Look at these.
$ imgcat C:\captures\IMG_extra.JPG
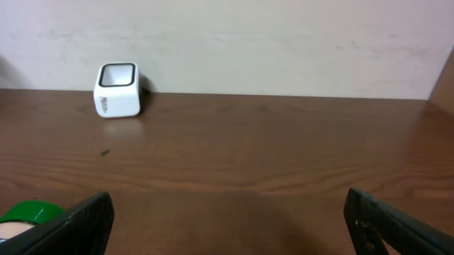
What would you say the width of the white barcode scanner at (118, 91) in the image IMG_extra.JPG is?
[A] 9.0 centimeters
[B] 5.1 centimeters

[A]

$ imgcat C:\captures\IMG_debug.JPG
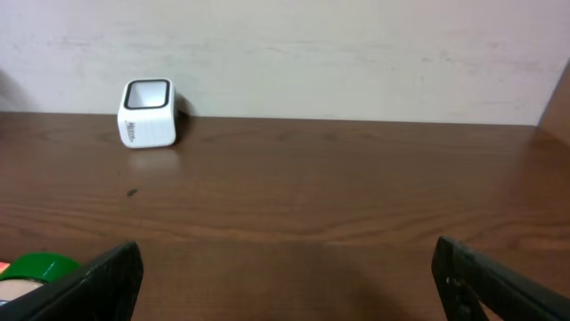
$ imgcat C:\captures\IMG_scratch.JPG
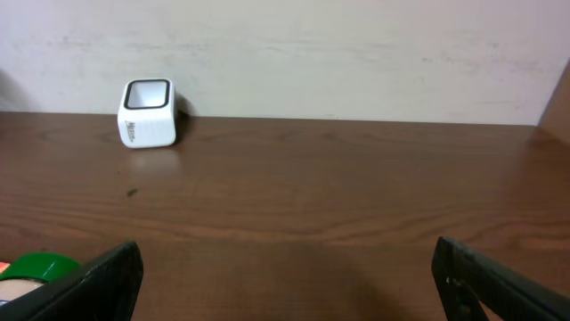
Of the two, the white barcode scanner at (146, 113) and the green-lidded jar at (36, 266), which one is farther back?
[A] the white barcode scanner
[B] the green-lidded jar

[A]

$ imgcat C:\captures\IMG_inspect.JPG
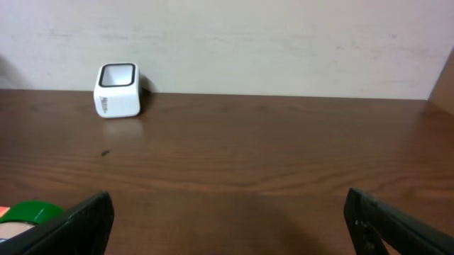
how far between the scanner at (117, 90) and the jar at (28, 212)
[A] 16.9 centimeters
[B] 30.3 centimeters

[B]

